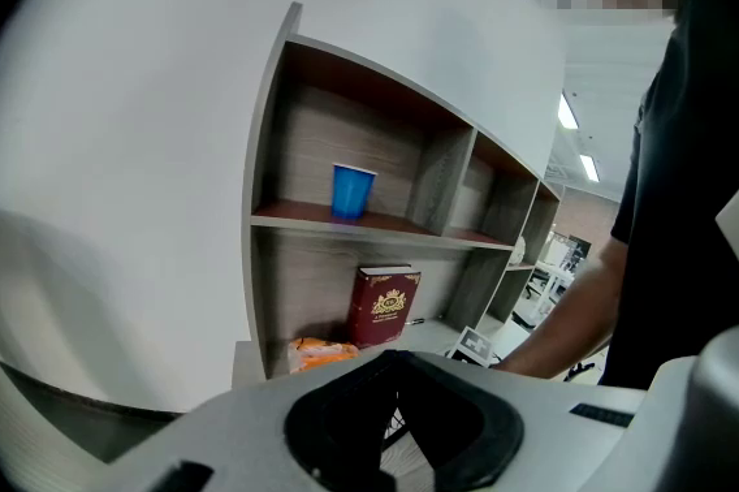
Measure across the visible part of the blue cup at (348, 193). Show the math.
Physical size ≈ 5.5 cm
Endpoints: (333, 189), (368, 198)
Size in the image = √((368 - 333)² + (198 - 189)²) = 36 px
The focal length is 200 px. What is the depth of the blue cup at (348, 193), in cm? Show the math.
Depth = focal length · physical size / size in the image = 200 · 5.5 / 36 = 30.6 cm
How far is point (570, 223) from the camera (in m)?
3.840
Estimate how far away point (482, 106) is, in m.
0.416
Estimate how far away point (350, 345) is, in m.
0.430
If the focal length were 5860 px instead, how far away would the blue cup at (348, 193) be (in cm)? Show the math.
Depth = focal length · physical size / size in the image = 5860 · 5.5 / 36 = 895.3 cm
